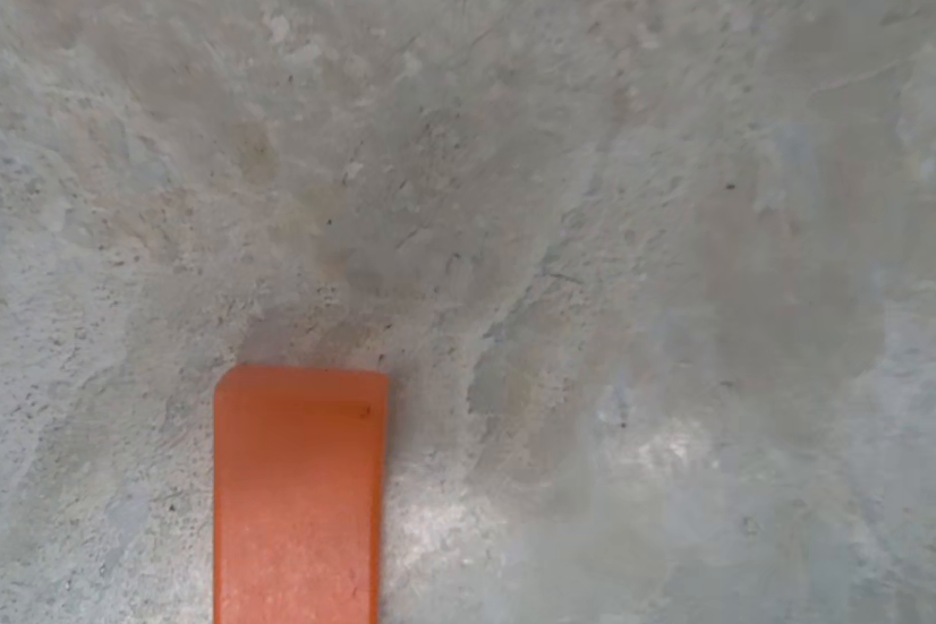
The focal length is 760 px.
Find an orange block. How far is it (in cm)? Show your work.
Pixel: (303, 421)
Edge pixels: (215, 552), (378, 558)
Size in pixels = sqrt((378 - 215)**2 + (558 - 552)**2) = 163 px
Physical size ~ 2.9 cm
Distance from the camera = focal length * physical size / size in pixels = 760 * 2.9 / 163 = 13.5 cm
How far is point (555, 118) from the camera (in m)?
0.136
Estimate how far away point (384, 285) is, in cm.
14.1
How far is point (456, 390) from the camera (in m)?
0.143
